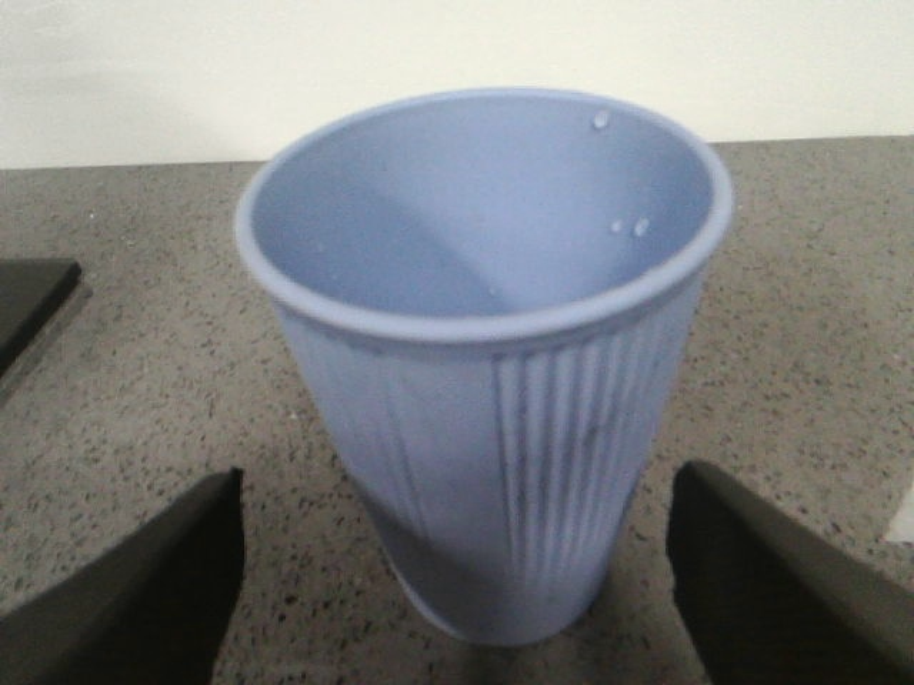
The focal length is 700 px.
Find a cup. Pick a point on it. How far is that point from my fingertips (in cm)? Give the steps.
Where the fingertips would meet: pixel (466, 517), depth ≈ 11.7 cm
Cup: pixel (486, 357), depth ≈ 9.7 cm
Ahead = object depth - fingertip depth = 9.7 - 11.7 = -2.0 cm
Right of the fingertips ≈ 0.3 cm
Down from the fingertips ≈ -2.8 cm
Total distance = √(ahead² + right² + down²) = √((-2.0)² + 0.3² + (-2.8)²) = 3.5 cm
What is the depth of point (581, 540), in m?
0.143
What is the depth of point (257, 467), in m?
0.227
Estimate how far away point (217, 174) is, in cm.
39.3
